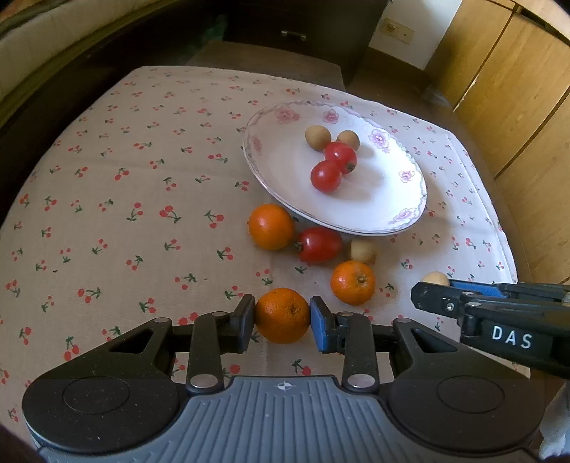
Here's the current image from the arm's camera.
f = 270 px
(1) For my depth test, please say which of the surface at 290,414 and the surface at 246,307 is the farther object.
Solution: surface at 246,307
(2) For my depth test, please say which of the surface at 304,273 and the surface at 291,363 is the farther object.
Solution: surface at 304,273
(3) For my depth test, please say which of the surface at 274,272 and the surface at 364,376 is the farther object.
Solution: surface at 274,272
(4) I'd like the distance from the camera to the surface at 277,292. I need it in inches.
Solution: 5.8
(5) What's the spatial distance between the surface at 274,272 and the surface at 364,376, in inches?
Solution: 5.5
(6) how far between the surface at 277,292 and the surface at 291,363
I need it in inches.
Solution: 2.2
